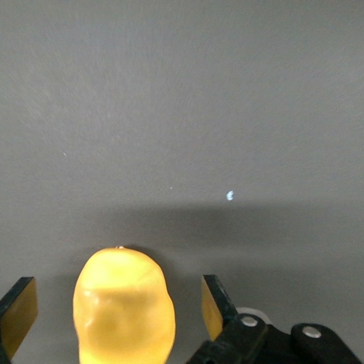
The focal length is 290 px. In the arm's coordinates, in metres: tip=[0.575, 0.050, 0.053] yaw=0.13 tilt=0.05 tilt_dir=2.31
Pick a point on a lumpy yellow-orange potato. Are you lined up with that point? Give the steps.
Lumpy yellow-orange potato: pixel (124, 307)
Spot straight below the gripper: (121, 290)
Error right in the picture ≈ 0.001 m
Error up in the picture ≈ -0.009 m
Picture right, in the arm's axes = (cos(yaw), sin(yaw)) = (cos(0.13), sin(0.13)) = (0.992, 0.130)
Picture up, in the arm's axes = (-sin(yaw), cos(yaw)) = (-0.130, 0.992)
Move = error right * picture right + error up * picture up = 0.001 * (0.992, 0.130) + (-0.009) * (-0.130, 0.992) = (0.002, -0.009) m
Target = tip + move = (0.575, 0.050) + (0.002, -0.009) = (0.577, 0.041) m
Distance to move = sqrt(0.002^2 + (-0.009)^2) = 0.009 m
Lined up (within 0.02 m)? 0.009 < 0.02, so yes
